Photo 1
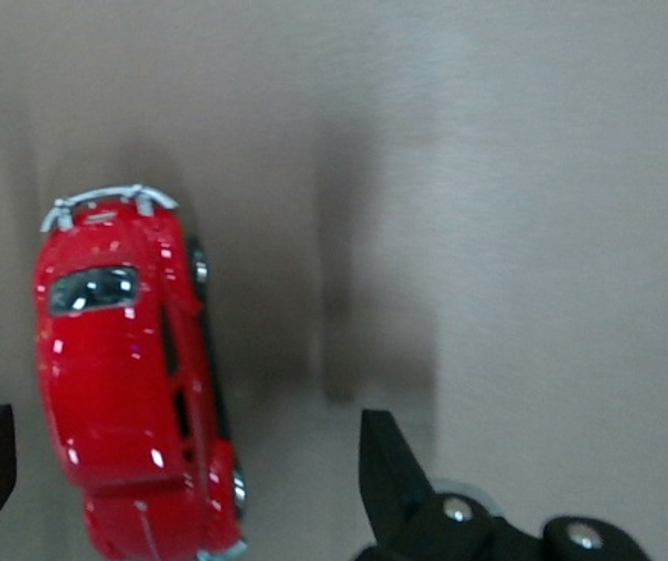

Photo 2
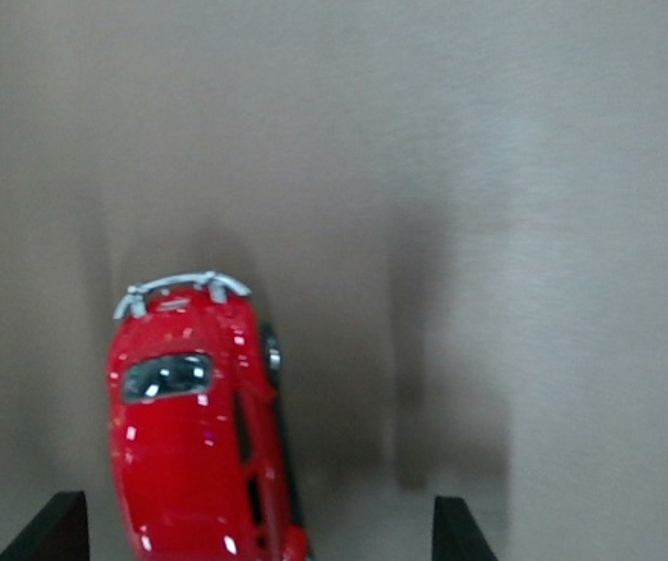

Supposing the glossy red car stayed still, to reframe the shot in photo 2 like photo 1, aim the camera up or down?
down

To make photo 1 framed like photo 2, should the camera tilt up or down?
up

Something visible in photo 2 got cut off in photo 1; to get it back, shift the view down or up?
up

